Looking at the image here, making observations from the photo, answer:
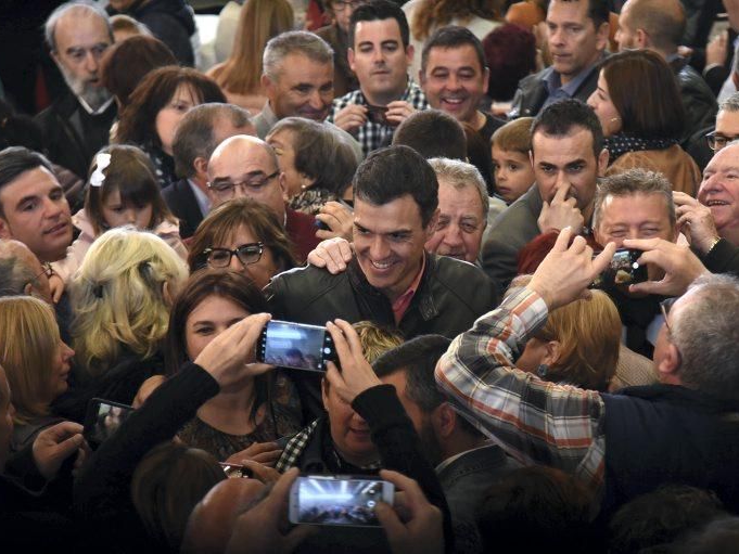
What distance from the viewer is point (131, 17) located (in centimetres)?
1758

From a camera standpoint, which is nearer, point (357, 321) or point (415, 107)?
point (357, 321)

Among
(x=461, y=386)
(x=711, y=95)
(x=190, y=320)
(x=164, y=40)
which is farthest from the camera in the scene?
(x=164, y=40)

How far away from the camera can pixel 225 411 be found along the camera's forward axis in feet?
27.8

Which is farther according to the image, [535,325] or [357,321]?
[357,321]

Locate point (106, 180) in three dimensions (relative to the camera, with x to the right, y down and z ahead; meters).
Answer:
(-1.04, -0.38, 11.26)

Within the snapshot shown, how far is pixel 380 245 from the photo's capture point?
888cm

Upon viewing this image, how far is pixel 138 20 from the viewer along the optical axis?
712 inches

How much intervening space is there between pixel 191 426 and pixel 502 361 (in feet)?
5.17

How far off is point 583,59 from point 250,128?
266 cm

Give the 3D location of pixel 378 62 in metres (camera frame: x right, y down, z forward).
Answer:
(0.04, -1.10, 14.64)

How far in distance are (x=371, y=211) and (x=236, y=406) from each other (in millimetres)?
818

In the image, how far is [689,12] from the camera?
59.2 ft

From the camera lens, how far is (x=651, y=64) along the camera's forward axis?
12281 mm

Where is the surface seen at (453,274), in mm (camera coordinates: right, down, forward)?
(271, -7, 9250)

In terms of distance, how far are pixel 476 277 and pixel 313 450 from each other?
1617 millimetres

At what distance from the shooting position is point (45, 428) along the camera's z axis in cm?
793

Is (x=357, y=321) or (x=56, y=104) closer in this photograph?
(x=357, y=321)

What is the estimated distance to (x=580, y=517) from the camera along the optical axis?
6258 millimetres

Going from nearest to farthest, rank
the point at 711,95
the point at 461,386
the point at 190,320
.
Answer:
the point at 461,386 → the point at 190,320 → the point at 711,95

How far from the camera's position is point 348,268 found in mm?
9172

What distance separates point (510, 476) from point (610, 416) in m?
0.57

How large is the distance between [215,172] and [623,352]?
2347 millimetres
